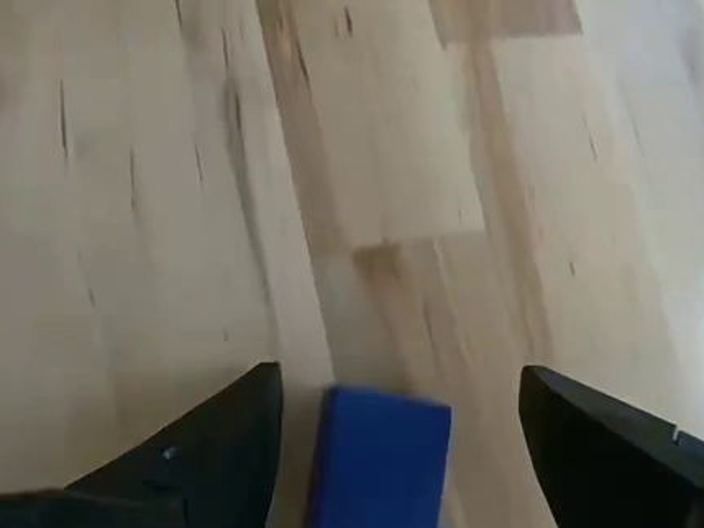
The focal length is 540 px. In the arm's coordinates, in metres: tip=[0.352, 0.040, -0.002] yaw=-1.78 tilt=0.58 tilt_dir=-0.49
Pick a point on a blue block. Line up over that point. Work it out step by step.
Blue block: at (373, 517)
Where the gripper would land: (404, 387)
Gap right in the picture ≈ -0.010 m
Gap up in the picture ≈ -0.024 m
Picture right, in the arm's axes = (cos(yaw), sin(yaw)) = (cos(-1.78), sin(-1.78)) = (-0.208, -0.978)
Picture up, in the arm's axes = (-sin(yaw), cos(yaw)) = (0.978, -0.208)
Move = gap right · picture right + gap up · picture up = -0.010 · (-0.208, -0.978) + (-0.024) · (0.978, -0.208) = (-0.021, 0.015) m
Target = tip + move = (0.352, 0.040) + (-0.021, 0.015) = (0.331, 0.055) m
Distance to move = √((-0.021)² + 0.015²) = 0.026 m
Lined up before the move (within 0.02 m)? 0.026 ≥ 0.02, so no
